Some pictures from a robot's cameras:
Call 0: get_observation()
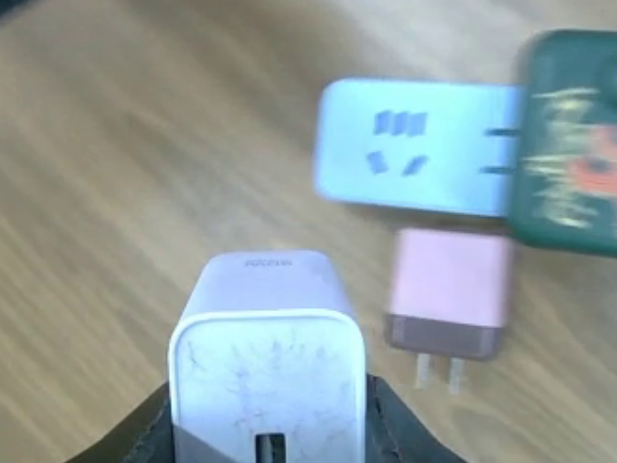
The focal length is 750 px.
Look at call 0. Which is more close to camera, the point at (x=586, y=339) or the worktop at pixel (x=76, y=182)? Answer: point at (x=586, y=339)
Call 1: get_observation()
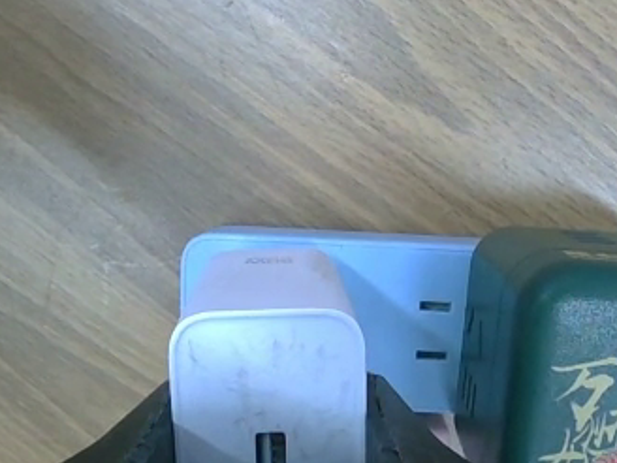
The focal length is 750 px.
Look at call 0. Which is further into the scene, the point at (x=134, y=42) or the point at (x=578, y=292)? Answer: point at (x=134, y=42)
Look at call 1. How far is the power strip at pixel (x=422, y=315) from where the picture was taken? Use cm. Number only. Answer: 18.5
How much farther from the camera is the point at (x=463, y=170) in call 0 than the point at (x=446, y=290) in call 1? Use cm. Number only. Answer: 7.5
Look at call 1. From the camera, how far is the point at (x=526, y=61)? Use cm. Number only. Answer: 20.3
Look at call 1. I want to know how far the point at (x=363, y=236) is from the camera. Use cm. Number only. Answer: 19.0
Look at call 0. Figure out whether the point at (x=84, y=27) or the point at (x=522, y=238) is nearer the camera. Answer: point at (x=522, y=238)
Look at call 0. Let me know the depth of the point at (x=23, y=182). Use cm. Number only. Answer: 35.4
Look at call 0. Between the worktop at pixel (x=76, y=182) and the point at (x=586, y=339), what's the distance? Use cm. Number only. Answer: 23.0
